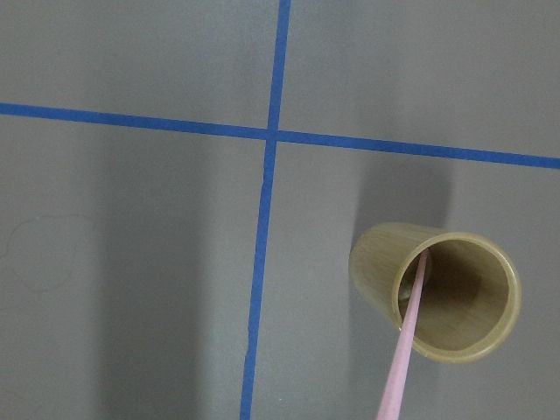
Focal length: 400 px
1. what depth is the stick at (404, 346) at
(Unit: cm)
That's 22 centimeters.
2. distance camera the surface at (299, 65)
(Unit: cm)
The camera is 37 centimeters from the surface at (299, 65).
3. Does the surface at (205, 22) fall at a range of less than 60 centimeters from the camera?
yep
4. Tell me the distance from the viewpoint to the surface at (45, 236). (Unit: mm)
Depth: 364 millimeters.
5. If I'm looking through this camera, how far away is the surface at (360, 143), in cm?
I'd say 37 centimeters.
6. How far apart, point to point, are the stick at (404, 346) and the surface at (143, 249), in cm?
My estimate is 24 centimeters.
